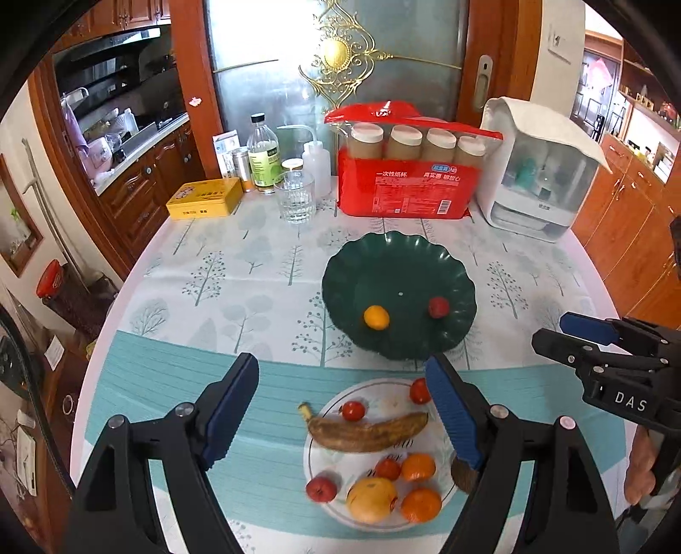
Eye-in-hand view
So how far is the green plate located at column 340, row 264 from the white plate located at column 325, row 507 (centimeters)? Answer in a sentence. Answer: The segment joining the green plate located at column 340, row 264 and the white plate located at column 325, row 507 has a length of 35.5 cm.
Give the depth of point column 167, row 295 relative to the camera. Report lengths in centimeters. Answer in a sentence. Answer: From where the picture was taken, point column 167, row 295 is about 41.4 cm away.
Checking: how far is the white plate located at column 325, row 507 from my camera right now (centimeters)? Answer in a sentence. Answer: The white plate located at column 325, row 507 sits 22.6 cm from the camera.
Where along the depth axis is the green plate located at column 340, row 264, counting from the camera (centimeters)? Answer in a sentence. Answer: The green plate located at column 340, row 264 sits 42.5 cm from the camera.
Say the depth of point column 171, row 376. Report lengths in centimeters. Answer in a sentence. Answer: The estimated depth of point column 171, row 376 from the camera is 32.2 cm.
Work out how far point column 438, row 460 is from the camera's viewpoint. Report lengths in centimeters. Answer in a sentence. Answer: Relative to the camera, point column 438, row 460 sits at a depth of 25.7 cm.
